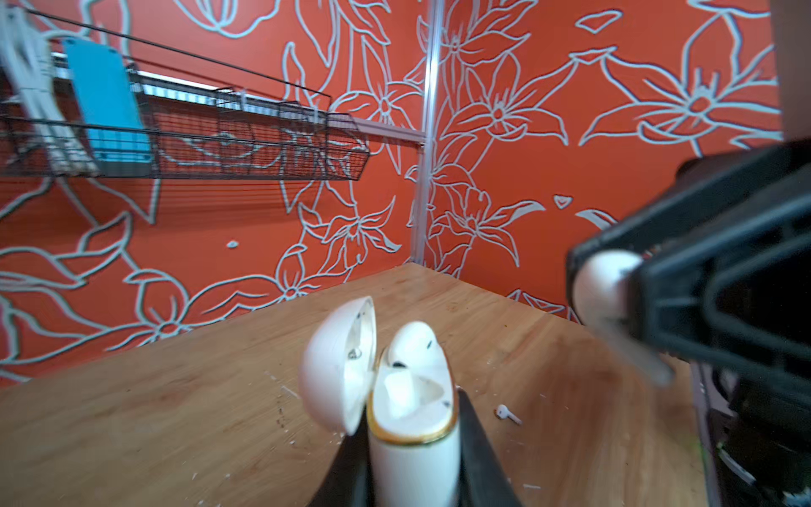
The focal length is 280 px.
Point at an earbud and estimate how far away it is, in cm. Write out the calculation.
Position in the image: (420, 349)
Edges: (389, 347), (437, 342)
Apparent size = √((437 − 389)² + (347 − 342)²) = 48 px
Physical size ≈ 1.5 cm
Distance = focal length × physical size ÷ apparent size = 280 × 1.5 ÷ 48 = 8.8 cm
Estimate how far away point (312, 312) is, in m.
0.621
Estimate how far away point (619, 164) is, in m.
0.633
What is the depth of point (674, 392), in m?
0.462
